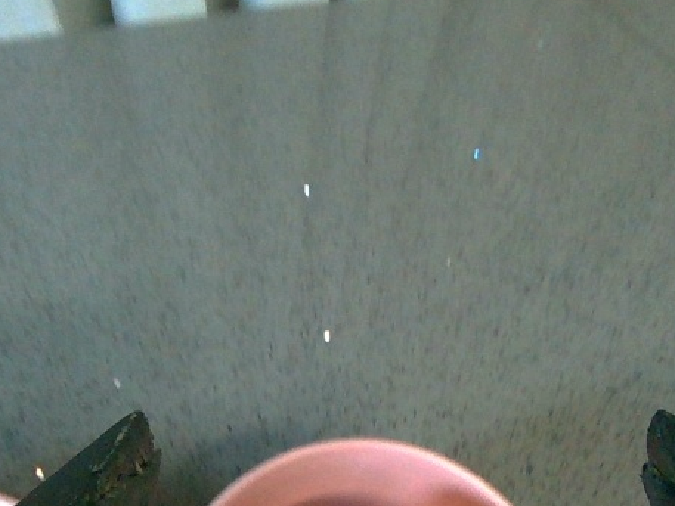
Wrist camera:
I'd like the distance from the camera to the spot at pixel [2, 281].
A) 66.1 cm B) 30.1 cm
Answer: B
Now find how far the spot at pixel [2, 281] is from the spot at pixel [2, 447].
A) 6.5 cm B) 13.9 cm C) 4.5 cm D) 9.5 cm
Answer: D
Report the depth value at the spot at pixel [2, 447].
A) 5.4 cm B) 24.2 cm C) 11.4 cm
Answer: B
What's the camera depth reading for the spot at pixel [132, 56]?
A) 27.9 cm B) 44.6 cm C) 71.2 cm
Answer: B
Compute the norm of the vector from the spot at pixel [132, 56] to the spot at pixel [572, 474].
A) 40.2 cm B) 67.0 cm
Answer: A
camera to the spot at pixel [572, 474] distance pls
A) 53.9 cm B) 26.2 cm
Answer: B
